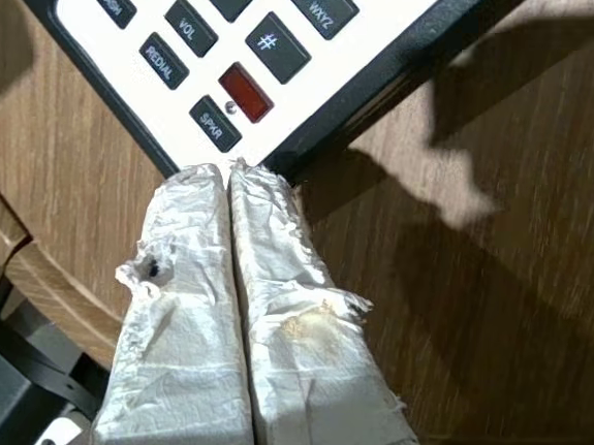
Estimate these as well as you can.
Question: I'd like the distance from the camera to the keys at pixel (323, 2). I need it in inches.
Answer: 6.1 inches

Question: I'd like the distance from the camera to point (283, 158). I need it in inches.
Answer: 6.8 inches

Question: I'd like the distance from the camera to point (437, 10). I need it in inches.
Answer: 5.8 inches

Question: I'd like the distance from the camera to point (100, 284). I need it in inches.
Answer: 9.4 inches

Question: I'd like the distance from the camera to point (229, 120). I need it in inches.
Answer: 6.9 inches

